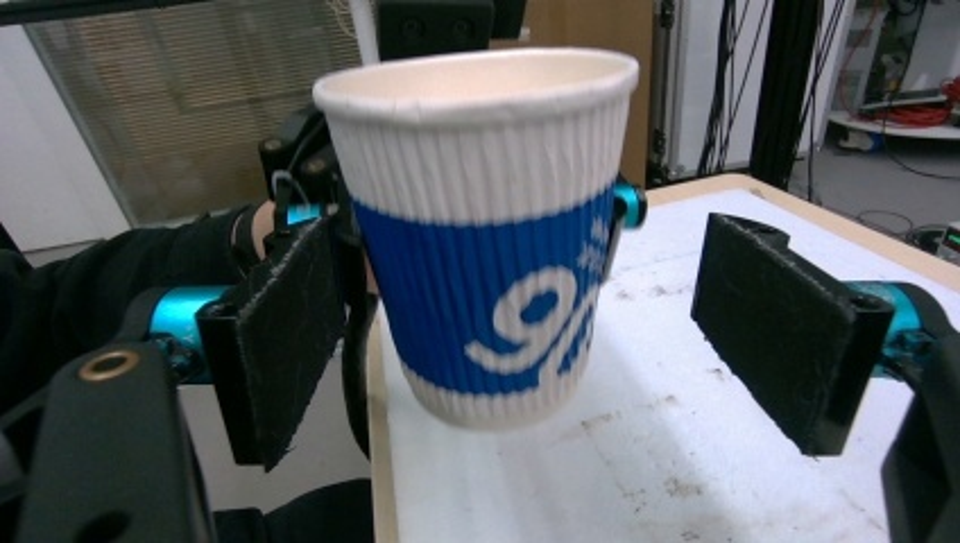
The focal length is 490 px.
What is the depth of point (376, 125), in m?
0.09
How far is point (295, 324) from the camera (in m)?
0.09
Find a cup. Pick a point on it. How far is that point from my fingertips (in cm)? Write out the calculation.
Where the fingertips would meet: pixel (518, 299), depth ≈ 11.2 cm
Cup: pixel (478, 134), depth ≈ 8.7 cm
Ahead = object depth − fingertip depth = 8.7 − 11.2 = -2.5 cm
Right of the fingertips ≈ -0.9 cm
Down from the fingertips ≈ -3.1 cm
Straight-line distance = √(ahead² + right² + down²) = √((-2.5)² + (-0.9)² + (-3.1)²) = 4.1 cm
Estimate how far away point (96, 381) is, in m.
0.06
